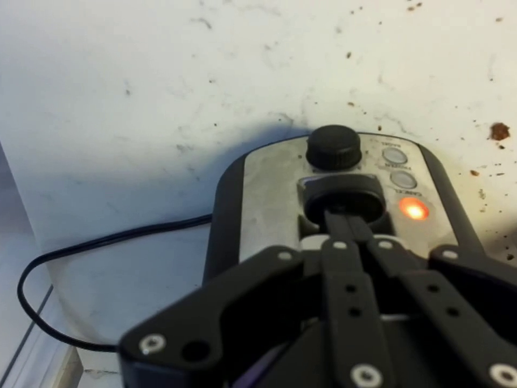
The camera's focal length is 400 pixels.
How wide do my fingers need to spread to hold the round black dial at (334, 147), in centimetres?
A gripper closing on the round black dial at (334, 147) needs an opening of about 2.6 cm.
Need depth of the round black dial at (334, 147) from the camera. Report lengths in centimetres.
The round black dial at (334, 147) appears at a camera distance of 19.2 cm.
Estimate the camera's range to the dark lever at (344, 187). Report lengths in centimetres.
From where the picture was taken, the dark lever at (344, 187) is about 18.5 cm away.
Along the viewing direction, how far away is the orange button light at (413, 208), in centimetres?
The orange button light at (413, 208) lies at roughly 17.8 cm from the camera.
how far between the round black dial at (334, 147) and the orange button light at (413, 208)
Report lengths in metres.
The straight-line distance between the round black dial at (334, 147) and the orange button light at (413, 208) is 0.046 m.
